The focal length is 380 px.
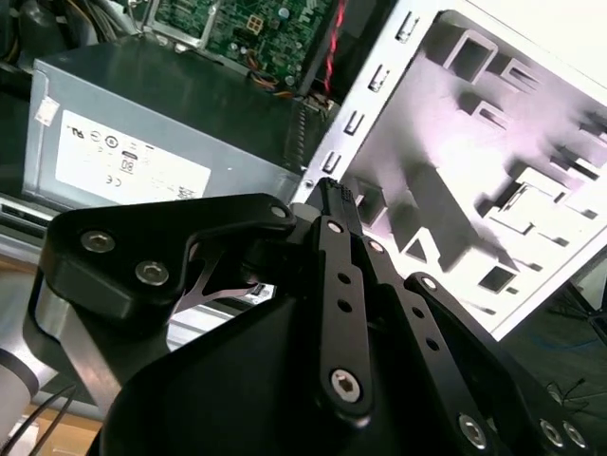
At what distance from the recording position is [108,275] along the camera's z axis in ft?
0.23

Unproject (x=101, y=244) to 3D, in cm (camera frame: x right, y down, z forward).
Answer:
(-4.1, 0.4, 7.5)

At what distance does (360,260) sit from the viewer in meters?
0.12

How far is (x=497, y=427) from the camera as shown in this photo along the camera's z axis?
0.09 m

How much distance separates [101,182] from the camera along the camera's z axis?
20.8cm

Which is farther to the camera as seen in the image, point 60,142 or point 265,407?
point 60,142

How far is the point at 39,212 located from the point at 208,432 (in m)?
0.21

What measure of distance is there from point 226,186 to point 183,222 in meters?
0.12

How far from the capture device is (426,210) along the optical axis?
1.073ft

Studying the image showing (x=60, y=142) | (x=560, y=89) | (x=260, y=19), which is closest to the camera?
(x=60, y=142)

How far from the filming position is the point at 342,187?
0.16m

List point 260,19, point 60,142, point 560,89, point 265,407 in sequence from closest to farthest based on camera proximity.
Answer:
point 265,407, point 60,142, point 260,19, point 560,89

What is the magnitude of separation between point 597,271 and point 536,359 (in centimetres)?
67.9

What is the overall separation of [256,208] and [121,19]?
0.910 feet

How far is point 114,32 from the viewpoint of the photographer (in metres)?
0.29

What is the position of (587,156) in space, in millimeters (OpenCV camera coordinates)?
(271, -66, 353)

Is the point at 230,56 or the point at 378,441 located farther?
the point at 230,56

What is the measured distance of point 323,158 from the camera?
18.2cm

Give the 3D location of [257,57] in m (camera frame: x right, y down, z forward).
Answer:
(-0.036, -0.136, 0.301)

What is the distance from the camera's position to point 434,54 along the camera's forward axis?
0.30 meters

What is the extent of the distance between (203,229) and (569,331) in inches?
80.76

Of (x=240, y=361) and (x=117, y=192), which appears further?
(x=117, y=192)

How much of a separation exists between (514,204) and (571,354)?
1868mm
